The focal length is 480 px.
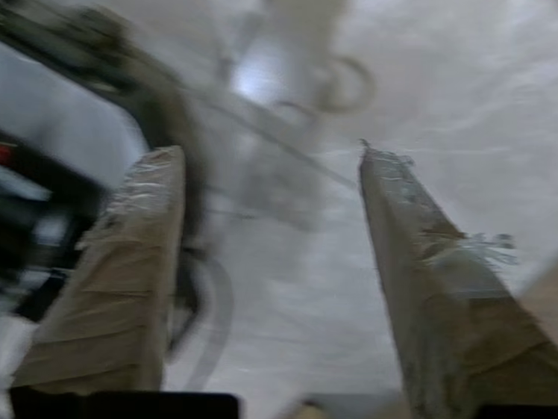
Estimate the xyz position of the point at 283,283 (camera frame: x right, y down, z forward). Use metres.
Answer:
(0.006, 0.128, 0.848)

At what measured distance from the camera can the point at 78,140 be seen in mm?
473

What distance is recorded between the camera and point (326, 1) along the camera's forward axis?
61.7cm

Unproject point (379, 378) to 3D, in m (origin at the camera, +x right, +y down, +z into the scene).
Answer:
(0.184, 0.314, 0.928)

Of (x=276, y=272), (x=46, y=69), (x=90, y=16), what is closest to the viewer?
(x=46, y=69)

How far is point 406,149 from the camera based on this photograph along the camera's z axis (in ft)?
2.318

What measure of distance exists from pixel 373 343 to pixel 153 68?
23.75 inches

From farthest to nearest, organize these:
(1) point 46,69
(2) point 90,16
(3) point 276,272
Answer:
(3) point 276,272 → (2) point 90,16 → (1) point 46,69

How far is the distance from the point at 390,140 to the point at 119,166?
39.2cm

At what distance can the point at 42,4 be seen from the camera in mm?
637

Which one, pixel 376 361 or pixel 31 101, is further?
pixel 376 361

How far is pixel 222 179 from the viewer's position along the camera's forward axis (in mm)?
760

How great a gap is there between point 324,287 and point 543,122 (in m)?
0.408

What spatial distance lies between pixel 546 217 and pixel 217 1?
0.558 metres

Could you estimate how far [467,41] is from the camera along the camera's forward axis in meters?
0.626

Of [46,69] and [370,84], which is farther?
[370,84]

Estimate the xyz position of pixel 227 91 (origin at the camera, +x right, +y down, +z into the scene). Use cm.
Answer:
(-7.5, -17.1, 68.7)

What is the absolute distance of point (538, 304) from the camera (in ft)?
2.612

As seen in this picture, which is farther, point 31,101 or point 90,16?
point 90,16

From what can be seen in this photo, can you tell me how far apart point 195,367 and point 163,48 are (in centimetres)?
60.3

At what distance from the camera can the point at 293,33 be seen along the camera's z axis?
2.100ft

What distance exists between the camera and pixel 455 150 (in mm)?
697

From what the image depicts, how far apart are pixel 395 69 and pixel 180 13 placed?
0.302 meters
